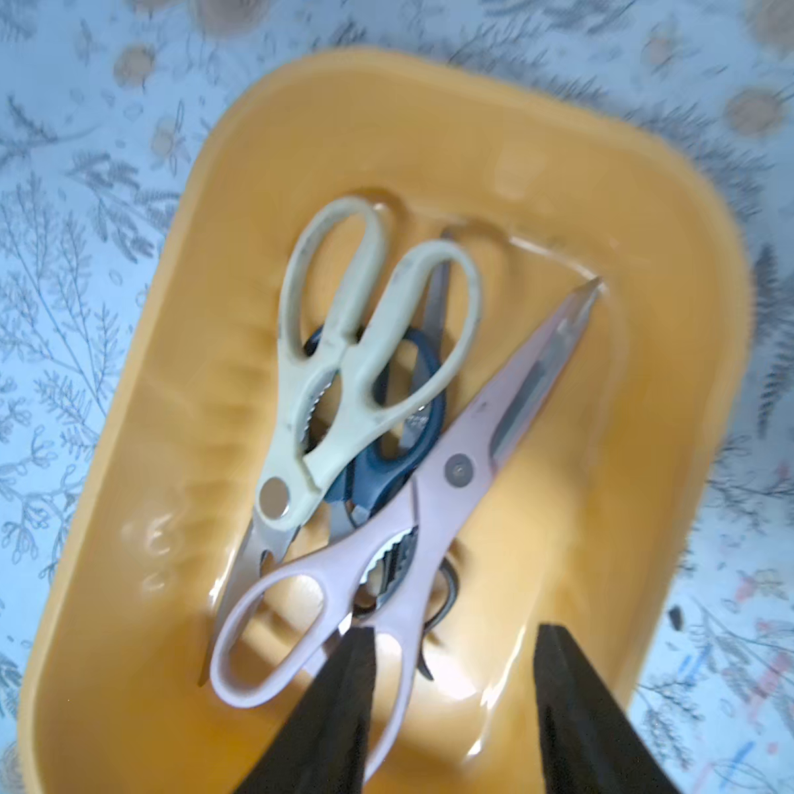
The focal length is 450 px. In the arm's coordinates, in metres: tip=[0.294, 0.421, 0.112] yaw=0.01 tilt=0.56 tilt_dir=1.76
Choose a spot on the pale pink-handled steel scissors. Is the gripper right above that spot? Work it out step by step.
Pale pink-handled steel scissors: pixel (444, 495)
Going straight down, the gripper lands at: (480, 550)
Offset right in the picture ≈ -0.012 m
Offset up in the picture ≈ 0.023 m
Picture right, in the arm's axes = (cos(yaw), sin(yaw)) = (cos(0.01), sin(0.01)) = (1.000, 0.010)
Picture up, in the arm's axes = (-sin(yaw), cos(yaw)) = (-0.010, 1.000)
Move = offset right · picture right + offset up · picture up = -0.012 · (1.000, 0.010) + 0.023 · (-0.010, 1.000) = (-0.012, 0.023) m
Goal = tip + move = (0.294, 0.421) + (-0.012, 0.023) = (0.282, 0.444) m
Distance to move = √((-0.012)² + 0.023²) = 0.026 m
Lined up (within 0.02 m)? 0.026 ≥ 0.02, so no
